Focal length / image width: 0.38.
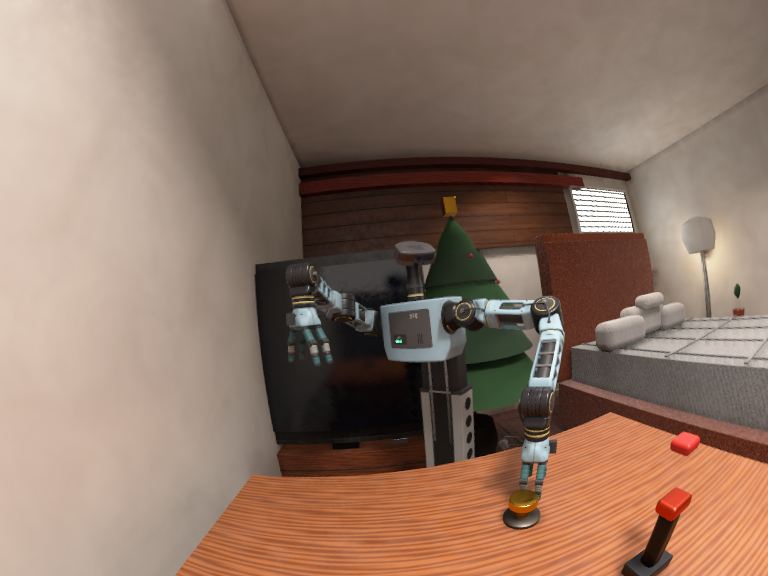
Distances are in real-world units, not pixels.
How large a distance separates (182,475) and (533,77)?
314.3 centimetres

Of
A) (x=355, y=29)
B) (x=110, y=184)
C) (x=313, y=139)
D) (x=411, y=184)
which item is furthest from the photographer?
(x=411, y=184)

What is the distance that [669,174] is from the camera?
2.38 meters

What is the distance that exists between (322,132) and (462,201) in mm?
1666

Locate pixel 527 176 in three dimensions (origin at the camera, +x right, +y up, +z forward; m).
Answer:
(1.734, 1.348, 3.041)

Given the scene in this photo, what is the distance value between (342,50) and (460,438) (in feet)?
7.63

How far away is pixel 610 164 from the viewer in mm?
3068

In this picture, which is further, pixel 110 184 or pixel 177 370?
pixel 177 370

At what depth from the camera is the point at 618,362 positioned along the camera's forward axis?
61.90 inches

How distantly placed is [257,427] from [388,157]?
289.2 cm

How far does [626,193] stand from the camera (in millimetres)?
3300

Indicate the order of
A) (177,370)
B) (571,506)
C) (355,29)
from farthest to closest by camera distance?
(355,29) → (177,370) → (571,506)

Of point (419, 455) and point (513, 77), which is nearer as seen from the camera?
point (419, 455)

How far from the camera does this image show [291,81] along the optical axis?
1679 mm

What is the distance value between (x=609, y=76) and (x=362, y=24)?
2.07m

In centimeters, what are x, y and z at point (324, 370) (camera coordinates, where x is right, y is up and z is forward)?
(-32.9, -45.6, 153.8)

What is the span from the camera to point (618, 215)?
3.20 meters

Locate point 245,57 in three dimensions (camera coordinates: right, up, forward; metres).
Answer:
(-0.875, 1.457, 1.279)

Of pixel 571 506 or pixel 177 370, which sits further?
pixel 177 370

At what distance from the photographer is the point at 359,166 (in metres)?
2.94

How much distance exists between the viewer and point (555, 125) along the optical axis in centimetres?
235.4

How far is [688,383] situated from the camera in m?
0.93

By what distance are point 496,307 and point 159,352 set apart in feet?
3.46
